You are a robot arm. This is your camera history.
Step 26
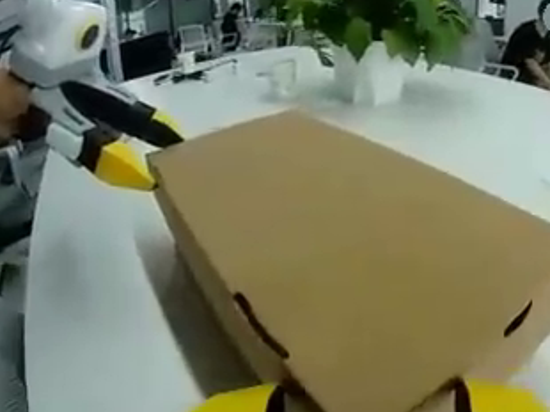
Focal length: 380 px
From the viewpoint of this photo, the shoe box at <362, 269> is 148 millimeters away.
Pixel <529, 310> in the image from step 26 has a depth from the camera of 114 millimeters.
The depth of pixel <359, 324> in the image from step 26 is 123 millimeters.
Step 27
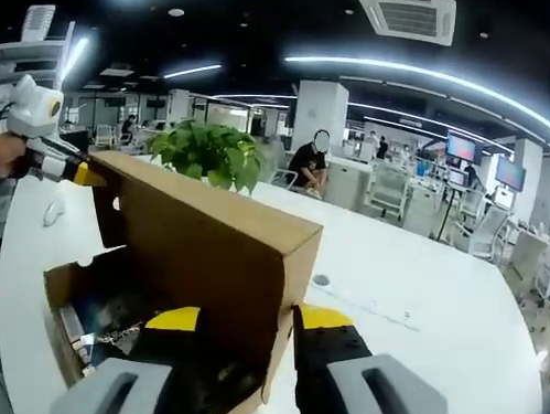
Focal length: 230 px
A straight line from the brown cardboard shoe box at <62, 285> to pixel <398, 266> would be 763 millimeters long.
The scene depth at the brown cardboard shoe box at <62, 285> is 217 millimeters.
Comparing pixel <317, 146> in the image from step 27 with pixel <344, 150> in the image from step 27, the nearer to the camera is pixel <317, 146> in the image from step 27.
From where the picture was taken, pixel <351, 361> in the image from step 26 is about 109 millimeters away.
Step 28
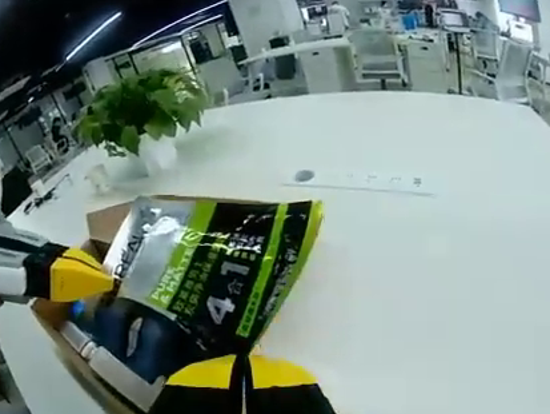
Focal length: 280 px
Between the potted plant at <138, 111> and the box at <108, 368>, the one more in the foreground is the box.
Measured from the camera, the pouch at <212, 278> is 149 millimeters away.
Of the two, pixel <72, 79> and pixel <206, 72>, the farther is pixel <72, 79>.
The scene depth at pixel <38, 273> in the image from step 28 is 130 millimeters.
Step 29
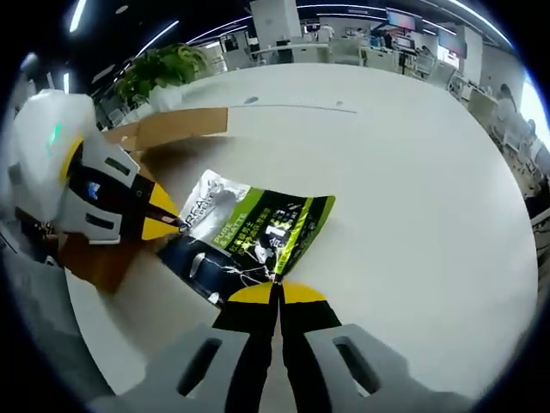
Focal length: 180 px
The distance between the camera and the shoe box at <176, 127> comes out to 186 millimeters.
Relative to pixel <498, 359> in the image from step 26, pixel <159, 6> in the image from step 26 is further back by 5947 millimeters.
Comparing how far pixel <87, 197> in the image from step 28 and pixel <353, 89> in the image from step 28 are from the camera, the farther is pixel <353, 89> in the image from step 28.
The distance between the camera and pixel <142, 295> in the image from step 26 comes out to 299 millimeters.
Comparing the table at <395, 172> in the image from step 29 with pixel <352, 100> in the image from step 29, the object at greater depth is pixel <352, 100> in the image from step 29.
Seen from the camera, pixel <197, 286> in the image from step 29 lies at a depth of 134 millimeters.
